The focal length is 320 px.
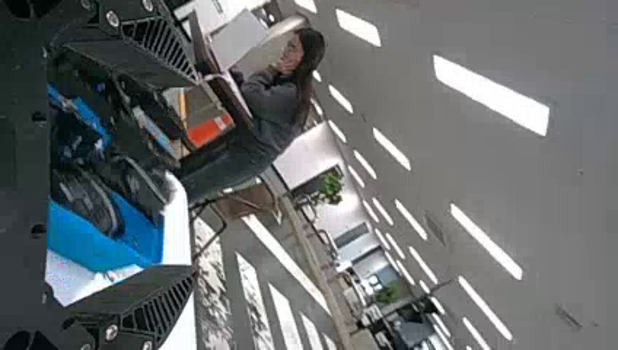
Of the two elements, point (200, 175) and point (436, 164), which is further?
point (436, 164)

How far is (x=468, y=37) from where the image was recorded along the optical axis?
99.55 inches

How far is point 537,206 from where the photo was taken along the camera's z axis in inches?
111.28

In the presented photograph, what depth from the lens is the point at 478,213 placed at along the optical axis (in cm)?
403.3

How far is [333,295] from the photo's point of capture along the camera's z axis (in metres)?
6.787

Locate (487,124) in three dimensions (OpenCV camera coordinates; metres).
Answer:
(1.599, -0.451, 2.901)

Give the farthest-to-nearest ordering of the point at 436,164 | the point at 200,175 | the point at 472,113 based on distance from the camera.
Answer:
1. the point at 436,164
2. the point at 472,113
3. the point at 200,175

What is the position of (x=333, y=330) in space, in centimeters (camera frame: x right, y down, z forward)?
(34.5, 283.5, 569.9)

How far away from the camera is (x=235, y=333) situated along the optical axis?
2285 millimetres

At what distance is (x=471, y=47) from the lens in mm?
2549

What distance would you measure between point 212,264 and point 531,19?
2803mm

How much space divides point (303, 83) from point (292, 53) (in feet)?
0.533

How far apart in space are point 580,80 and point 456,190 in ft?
8.581

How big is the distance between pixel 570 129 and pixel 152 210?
2518 mm

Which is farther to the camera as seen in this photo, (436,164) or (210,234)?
(436,164)

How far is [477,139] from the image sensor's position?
320.1cm

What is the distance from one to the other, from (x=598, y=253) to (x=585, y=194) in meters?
0.569

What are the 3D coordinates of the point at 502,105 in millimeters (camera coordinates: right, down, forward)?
(1498, -541, 2504)

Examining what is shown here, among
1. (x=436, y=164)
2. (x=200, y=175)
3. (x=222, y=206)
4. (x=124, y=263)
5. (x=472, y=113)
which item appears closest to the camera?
(x=124, y=263)

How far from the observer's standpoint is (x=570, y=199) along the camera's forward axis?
2392 millimetres

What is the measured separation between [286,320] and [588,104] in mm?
3264

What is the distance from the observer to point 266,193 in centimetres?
238.1

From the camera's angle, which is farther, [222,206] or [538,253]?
[538,253]
